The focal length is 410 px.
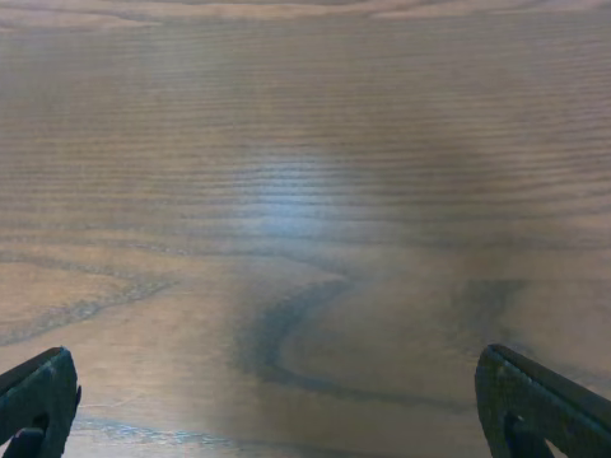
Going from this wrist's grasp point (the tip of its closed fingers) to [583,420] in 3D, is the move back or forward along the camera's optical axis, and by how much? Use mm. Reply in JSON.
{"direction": "back", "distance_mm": 26}

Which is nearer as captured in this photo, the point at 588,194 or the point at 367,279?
the point at 367,279

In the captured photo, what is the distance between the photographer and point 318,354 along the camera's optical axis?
17.5 cm

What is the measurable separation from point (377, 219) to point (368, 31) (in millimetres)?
135

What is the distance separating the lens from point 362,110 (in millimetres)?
235

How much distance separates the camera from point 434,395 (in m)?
0.170

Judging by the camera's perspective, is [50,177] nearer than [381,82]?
Yes

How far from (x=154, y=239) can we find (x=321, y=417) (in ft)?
0.360

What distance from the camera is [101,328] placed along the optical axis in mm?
175

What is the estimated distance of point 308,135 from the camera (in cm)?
22.6

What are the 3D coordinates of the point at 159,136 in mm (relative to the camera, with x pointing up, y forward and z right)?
(51, 222, -81)

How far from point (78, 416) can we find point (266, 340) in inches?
3.23

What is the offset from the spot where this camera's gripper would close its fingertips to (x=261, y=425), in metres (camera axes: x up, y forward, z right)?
(-0.043, 0.067, -0.009)

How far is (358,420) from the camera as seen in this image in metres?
0.165

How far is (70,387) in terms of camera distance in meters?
0.088

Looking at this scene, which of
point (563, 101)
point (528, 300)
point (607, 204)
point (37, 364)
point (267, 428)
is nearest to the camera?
point (37, 364)

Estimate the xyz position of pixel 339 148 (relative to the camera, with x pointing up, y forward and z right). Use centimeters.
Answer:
(4.3, 22.3, 1.7)

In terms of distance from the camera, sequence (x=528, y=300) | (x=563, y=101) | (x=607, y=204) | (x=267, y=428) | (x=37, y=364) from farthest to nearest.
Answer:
(x=563, y=101) → (x=607, y=204) → (x=528, y=300) → (x=267, y=428) → (x=37, y=364)

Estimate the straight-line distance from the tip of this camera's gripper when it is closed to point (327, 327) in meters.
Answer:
0.088

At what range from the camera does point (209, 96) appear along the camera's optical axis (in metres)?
0.236

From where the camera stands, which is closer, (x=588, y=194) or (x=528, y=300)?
(x=528, y=300)

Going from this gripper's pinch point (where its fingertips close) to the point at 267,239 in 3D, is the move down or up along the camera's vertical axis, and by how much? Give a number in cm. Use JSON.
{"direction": "up", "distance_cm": 2.9}

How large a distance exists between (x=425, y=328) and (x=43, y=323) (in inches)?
6.61

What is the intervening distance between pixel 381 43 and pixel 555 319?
7.12 inches

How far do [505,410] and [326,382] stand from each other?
0.305 ft

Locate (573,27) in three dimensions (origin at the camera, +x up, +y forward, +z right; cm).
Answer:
(12.6, 27.0, 16.6)

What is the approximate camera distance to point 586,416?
69 millimetres
